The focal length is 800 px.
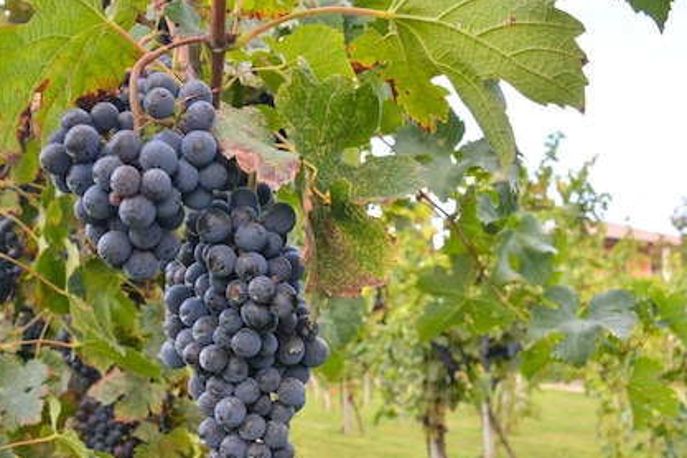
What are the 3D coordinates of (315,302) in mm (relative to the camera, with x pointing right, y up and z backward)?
(-32, -85, -932)

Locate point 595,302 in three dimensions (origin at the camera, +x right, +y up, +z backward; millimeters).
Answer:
(718, -208, -2243)

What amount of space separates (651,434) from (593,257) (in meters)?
1.86

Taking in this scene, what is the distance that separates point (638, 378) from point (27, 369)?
159cm

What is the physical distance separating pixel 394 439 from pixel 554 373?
32.2ft

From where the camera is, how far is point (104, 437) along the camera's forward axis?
2.18 metres

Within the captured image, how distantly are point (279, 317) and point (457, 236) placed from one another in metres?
1.29

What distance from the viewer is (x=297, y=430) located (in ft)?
49.4

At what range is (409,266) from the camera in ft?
27.9

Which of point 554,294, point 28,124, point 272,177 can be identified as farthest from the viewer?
point 554,294

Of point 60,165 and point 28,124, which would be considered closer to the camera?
point 60,165

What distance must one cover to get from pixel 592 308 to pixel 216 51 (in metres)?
1.61

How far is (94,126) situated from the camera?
93 centimetres

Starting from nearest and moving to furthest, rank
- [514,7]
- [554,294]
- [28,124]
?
[514,7]
[28,124]
[554,294]

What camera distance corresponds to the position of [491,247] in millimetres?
2148

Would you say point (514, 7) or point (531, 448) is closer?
point (514, 7)

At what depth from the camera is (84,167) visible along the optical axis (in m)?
0.89

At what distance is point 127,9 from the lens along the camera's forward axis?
0.97m

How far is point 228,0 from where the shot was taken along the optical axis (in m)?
0.97

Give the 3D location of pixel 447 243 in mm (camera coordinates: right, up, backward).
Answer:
(285, -38, -2194)

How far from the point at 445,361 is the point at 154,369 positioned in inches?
232

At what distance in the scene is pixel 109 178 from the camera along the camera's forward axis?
0.85m

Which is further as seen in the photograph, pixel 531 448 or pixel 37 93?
pixel 531 448
